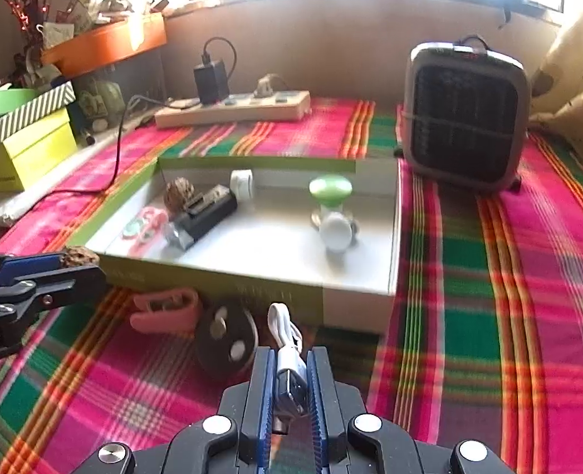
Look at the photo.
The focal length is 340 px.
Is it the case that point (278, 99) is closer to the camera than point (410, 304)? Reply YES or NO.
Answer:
NO
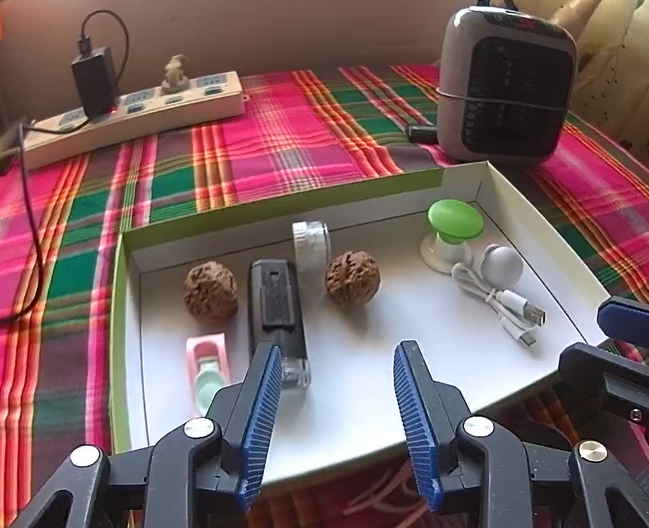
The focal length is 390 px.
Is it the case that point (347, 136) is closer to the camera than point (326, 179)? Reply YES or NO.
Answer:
NO
